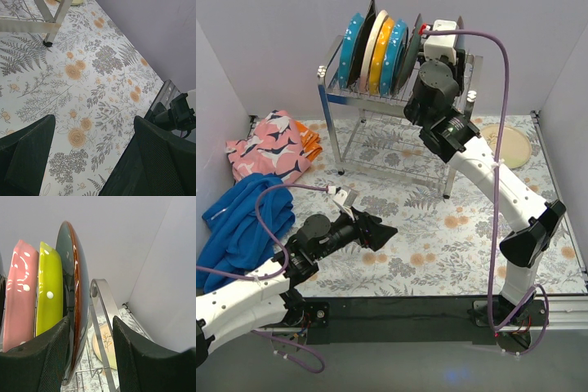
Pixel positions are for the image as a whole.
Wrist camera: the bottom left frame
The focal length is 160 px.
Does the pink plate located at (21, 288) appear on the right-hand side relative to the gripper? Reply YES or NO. NO
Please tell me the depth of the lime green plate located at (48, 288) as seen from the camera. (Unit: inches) About 6.1 in
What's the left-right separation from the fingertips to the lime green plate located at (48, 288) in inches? Left 1.6 in
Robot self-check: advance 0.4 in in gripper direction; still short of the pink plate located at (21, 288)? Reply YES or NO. YES
